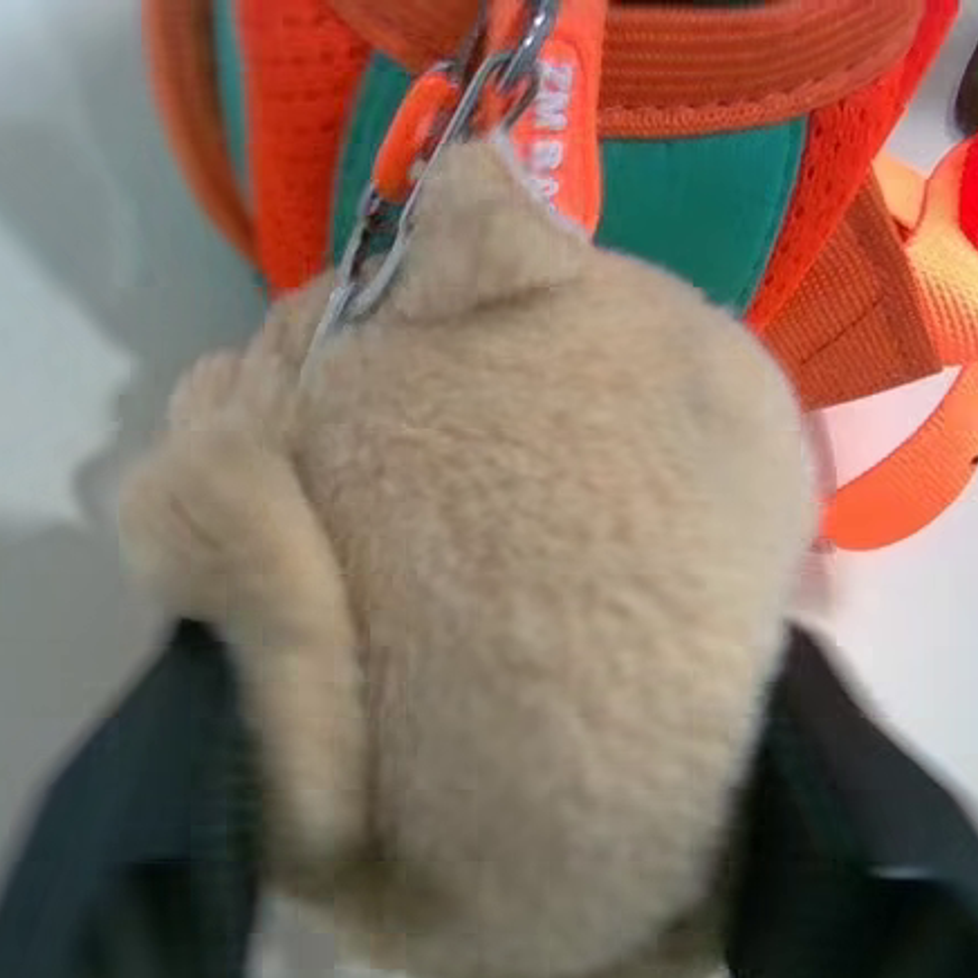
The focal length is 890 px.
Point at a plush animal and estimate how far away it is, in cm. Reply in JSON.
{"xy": [492, 550], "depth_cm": 6.8}
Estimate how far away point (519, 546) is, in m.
0.068
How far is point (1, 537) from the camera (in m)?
0.155
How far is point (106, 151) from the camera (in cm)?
20.2
